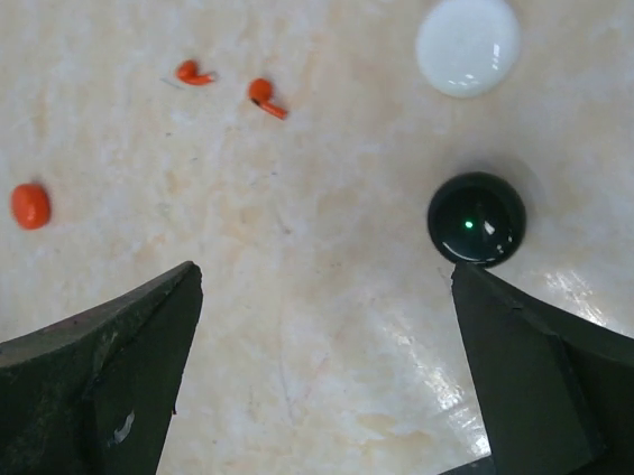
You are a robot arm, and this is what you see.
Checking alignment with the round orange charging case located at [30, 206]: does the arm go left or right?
left
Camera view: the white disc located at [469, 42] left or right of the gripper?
right
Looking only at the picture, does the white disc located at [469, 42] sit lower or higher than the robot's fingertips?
Higher
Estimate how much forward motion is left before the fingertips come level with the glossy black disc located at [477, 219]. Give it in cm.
5.1
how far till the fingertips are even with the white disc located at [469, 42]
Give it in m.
0.111
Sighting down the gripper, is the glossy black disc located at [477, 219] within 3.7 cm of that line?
No
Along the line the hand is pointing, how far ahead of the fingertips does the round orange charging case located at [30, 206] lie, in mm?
208
